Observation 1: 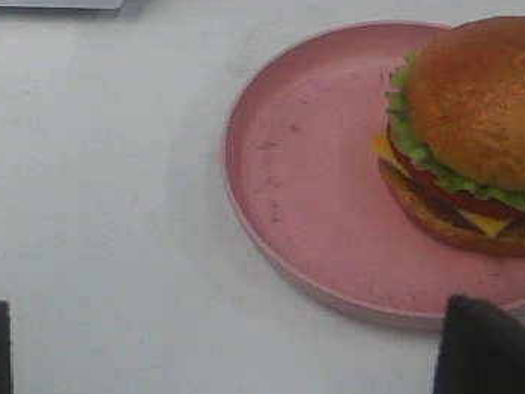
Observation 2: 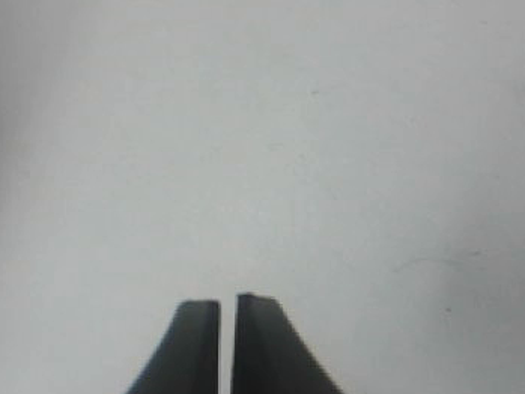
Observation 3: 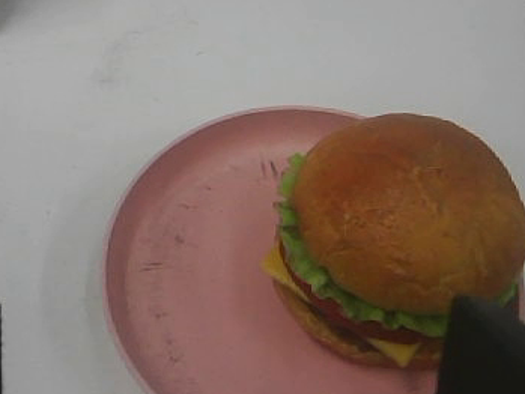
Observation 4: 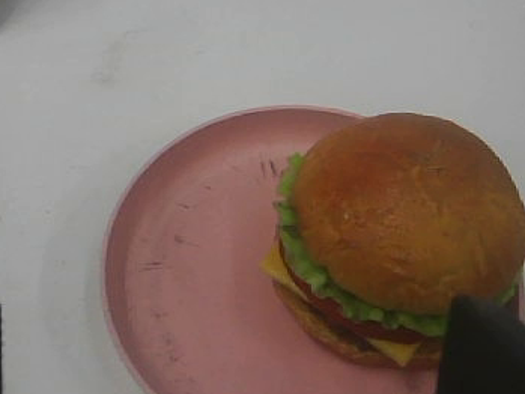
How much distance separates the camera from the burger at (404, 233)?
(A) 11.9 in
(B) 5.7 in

(A) 11.9 in

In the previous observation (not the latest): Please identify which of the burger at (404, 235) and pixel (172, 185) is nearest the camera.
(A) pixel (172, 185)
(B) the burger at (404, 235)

(B) the burger at (404, 235)

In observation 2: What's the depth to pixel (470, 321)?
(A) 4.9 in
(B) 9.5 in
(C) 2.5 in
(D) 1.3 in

(B) 9.5 in

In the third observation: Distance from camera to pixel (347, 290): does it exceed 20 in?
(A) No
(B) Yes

(A) No

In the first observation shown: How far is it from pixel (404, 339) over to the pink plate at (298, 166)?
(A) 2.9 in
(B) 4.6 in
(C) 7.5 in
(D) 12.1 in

(B) 4.6 in

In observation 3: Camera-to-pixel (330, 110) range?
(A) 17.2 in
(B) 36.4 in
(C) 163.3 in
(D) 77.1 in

(A) 17.2 in

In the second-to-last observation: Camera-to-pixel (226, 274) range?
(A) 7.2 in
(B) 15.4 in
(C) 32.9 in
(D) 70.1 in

(B) 15.4 in

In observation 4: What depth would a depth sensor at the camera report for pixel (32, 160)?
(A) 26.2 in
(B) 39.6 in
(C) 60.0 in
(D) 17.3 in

(D) 17.3 in

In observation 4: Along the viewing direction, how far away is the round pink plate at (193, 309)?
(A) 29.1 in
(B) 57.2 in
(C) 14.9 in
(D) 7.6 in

(C) 14.9 in

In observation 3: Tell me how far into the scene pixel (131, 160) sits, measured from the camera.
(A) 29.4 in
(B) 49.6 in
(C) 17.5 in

(C) 17.5 in

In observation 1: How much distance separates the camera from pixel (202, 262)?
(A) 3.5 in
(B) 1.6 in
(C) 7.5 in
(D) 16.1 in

(D) 16.1 in

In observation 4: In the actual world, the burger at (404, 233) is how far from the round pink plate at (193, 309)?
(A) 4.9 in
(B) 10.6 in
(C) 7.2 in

(A) 4.9 in

